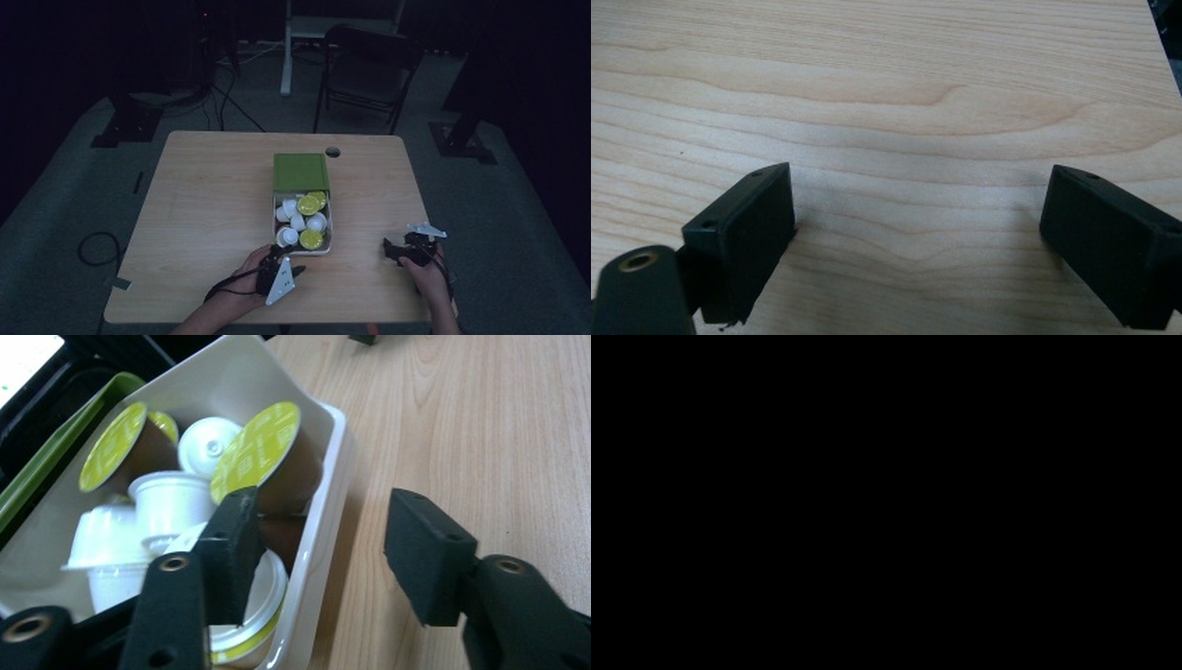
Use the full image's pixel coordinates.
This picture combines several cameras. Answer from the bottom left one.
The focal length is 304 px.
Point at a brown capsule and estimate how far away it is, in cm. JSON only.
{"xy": [268, 461], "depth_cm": 11.7}
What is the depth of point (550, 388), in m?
0.158
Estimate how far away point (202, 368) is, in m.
0.160
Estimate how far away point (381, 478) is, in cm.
19.3
